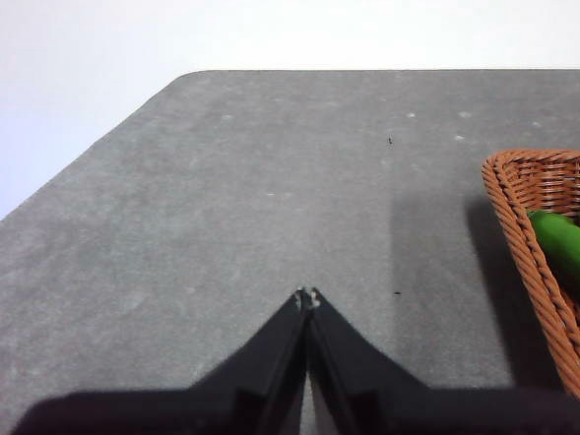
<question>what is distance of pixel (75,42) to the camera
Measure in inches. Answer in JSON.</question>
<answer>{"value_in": 29.9}</answer>
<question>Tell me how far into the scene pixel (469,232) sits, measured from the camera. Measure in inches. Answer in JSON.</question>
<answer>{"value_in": 13.9}</answer>
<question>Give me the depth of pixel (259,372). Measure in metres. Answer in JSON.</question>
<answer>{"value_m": 0.084}</answer>
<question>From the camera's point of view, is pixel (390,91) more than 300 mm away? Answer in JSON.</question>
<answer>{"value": true}</answer>
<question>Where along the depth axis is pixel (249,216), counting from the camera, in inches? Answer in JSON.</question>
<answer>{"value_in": 15.4}</answer>
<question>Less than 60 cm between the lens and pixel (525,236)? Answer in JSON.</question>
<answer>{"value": true}</answer>
